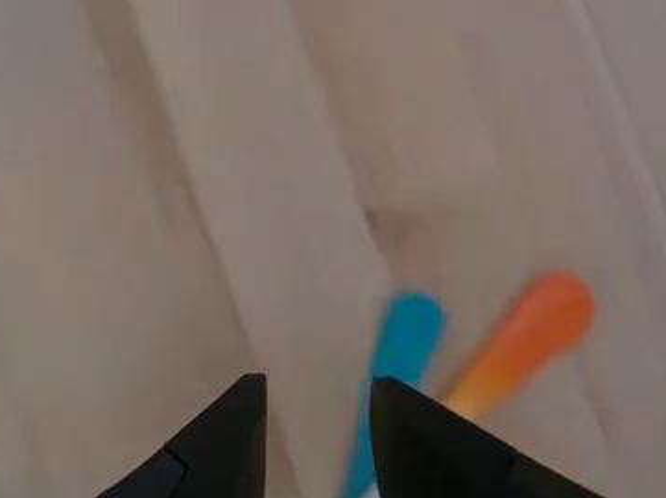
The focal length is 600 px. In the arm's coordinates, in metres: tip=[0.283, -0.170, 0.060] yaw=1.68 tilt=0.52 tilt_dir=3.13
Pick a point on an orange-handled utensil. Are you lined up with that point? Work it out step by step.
Orange-handled utensil: at (526, 343)
Spot straight below the gripper: (293, 408)
Error right in the image ≈ 0.073 m
Error up in the image ≈ 0.019 m
Image right, in the arm's axes = (cos(yaw), sin(yaw)) = (cos(1.68), sin(1.68)) = (-0.109, 0.994)
Image up, in the arm's axes = (-sin(yaw), cos(yaw)) = (-0.994, -0.109)
Move = error right * image right + error up * image up = 0.073 * (-0.109, 0.994) + 0.019 * (-0.994, -0.109) = (-0.027, 0.070) m
Goal = tip + move = (0.283, -0.170) + (-0.027, 0.070) = (0.256, -0.100) m
Length of the move = sqrt((-0.027)^2 + 0.070^2) = 0.075 m
Lined up (within 0.02 m)? 0.075 >= 0.02, so no
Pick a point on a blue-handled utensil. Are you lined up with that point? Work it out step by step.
Blue-handled utensil: at (410, 336)
Spot straight below the gripper: (293, 408)
Error right in the image ≈ 0.036 m
Error up in the image ≈ 0.021 m
Image right, in the arm's axes = (cos(yaw), sin(yaw)) = (cos(1.68), sin(1.68)) = (-0.109, 0.994)
Image up, in the arm's axes = (-sin(yaw), cos(yaw)) = (-0.994, -0.109)
Move = error right * image right + error up * image up = 0.036 * (-0.109, 0.994) + 0.021 * (-0.994, -0.109) = (-0.025, 0.033) m
Goal = tip + move = (0.283, -0.170) + (-0.025, 0.033) = (0.258, -0.137) m
Length of the move = sqrt((-0.025)^2 + 0.033^2) = 0.041 m
Lined up (within 0.02 m)? 0.041 >= 0.02, so no
